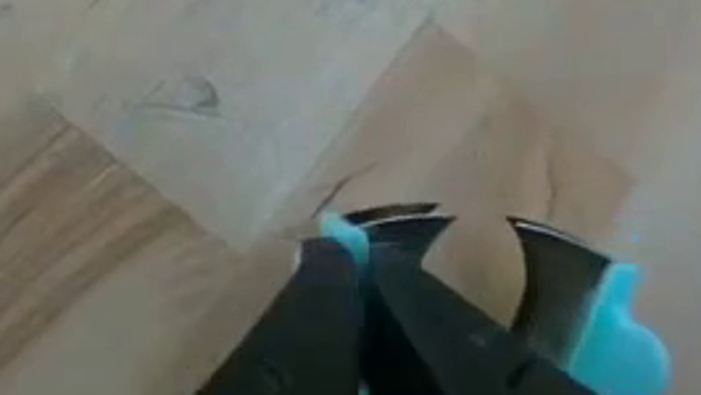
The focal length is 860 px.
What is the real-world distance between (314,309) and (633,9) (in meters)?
0.12

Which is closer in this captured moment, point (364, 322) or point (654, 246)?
point (364, 322)

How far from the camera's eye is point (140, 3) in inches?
5.94

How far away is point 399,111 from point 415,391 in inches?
3.53

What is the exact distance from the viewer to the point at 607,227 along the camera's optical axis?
0.556 ft

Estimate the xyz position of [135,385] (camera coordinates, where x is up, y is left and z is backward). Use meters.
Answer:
(-0.032, 0.037, -0.146)

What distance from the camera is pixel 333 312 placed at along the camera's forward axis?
8.7 cm

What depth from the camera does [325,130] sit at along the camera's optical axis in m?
0.16

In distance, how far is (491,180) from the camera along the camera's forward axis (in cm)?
16.5

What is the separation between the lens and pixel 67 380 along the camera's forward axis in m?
0.14

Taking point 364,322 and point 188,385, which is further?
point 188,385

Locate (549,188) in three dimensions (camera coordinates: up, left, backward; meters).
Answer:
(0.002, -0.038, -0.167)

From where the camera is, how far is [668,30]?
0.18 metres

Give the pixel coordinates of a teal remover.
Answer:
(620, 343)

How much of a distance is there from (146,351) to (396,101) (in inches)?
2.53

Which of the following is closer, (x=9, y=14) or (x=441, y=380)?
(x=441, y=380)

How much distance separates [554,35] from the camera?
0.559 feet

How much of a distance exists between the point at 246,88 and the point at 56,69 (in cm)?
3.4
